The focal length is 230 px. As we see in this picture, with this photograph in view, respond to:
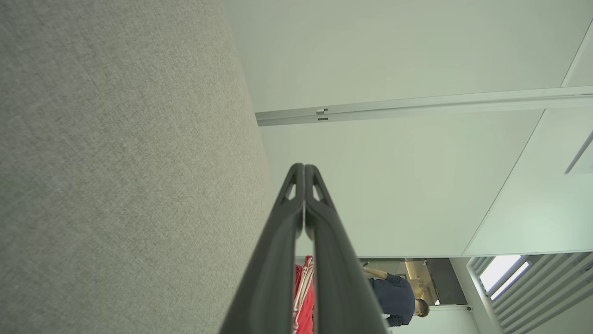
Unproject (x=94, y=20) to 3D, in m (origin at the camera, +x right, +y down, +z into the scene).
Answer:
(-0.117, -0.080, 0.125)

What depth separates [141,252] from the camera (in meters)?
0.155

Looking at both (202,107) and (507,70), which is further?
(507,70)

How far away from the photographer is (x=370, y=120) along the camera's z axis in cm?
75.7

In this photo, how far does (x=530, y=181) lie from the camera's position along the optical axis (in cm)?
84.2

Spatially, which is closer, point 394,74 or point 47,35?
point 47,35

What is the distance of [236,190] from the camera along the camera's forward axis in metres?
0.299

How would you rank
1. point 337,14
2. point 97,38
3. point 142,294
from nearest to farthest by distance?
point 97,38 < point 142,294 < point 337,14

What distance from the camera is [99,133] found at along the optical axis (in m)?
0.128

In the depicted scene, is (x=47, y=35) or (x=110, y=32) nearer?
(x=47, y=35)

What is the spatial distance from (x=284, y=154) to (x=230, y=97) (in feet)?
1.956

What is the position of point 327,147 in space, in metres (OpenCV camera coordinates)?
(0.118, -0.042, 0.844)

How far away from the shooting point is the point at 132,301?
0.147 m

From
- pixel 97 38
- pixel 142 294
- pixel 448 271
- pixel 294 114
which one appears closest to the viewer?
pixel 97 38

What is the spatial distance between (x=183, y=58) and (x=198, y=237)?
0.166 metres

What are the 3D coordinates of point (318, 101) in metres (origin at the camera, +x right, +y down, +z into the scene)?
(0.073, -0.184, 0.725)

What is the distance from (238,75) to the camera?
324mm

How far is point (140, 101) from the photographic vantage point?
156 millimetres

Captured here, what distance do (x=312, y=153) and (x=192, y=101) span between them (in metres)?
0.675

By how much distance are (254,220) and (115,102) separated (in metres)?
0.262

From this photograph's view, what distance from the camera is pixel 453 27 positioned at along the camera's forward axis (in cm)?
56.9

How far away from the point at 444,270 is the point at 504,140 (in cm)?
312.4

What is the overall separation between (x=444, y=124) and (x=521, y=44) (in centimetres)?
27.8
